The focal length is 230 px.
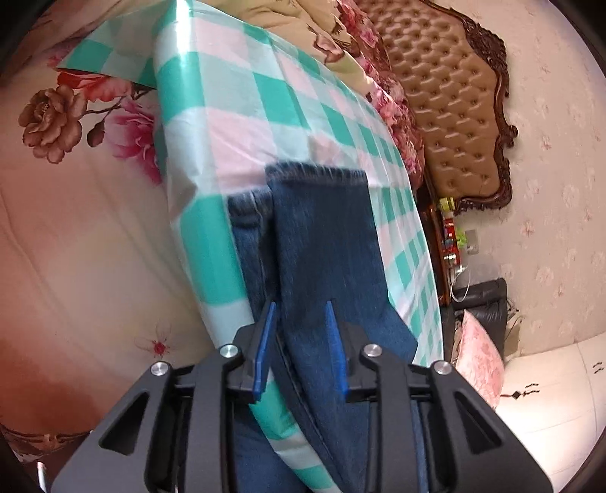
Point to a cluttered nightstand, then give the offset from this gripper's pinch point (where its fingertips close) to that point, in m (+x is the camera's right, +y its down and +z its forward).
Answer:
(450, 231), offset (0.875, -0.144, 1.052)

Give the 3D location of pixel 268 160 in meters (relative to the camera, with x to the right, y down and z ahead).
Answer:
(-0.023, -0.060, 0.149)

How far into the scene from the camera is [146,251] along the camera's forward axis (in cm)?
19.0

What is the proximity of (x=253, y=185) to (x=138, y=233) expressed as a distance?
0.456 feet

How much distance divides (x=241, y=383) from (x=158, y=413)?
0.097 ft

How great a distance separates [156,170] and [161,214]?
4.9 cm

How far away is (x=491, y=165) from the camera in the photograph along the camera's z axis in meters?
1.011

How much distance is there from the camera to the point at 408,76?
111.1 centimetres

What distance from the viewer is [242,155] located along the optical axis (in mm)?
131

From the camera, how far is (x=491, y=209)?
3.781ft

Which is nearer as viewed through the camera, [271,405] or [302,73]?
[271,405]

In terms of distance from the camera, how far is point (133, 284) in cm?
17.5

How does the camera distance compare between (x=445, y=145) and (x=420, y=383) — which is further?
(x=445, y=145)

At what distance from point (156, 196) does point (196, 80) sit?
0.447ft

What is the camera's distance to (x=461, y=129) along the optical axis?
105.4 cm

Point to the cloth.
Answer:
(264, 94)

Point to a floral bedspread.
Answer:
(76, 189)

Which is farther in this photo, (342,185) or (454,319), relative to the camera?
(454,319)

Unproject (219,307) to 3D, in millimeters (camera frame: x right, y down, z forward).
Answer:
(-44, 30, 117)

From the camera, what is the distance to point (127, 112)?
17.0 centimetres

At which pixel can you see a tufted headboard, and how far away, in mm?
(454,94), 989 mm
